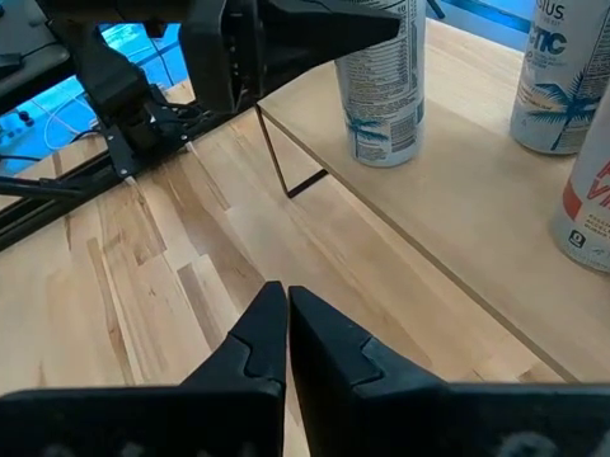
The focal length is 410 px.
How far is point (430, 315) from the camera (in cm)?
39.0
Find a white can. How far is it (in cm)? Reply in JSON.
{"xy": [381, 70], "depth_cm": 25.4}
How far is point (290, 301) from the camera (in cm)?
9.3
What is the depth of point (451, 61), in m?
0.371
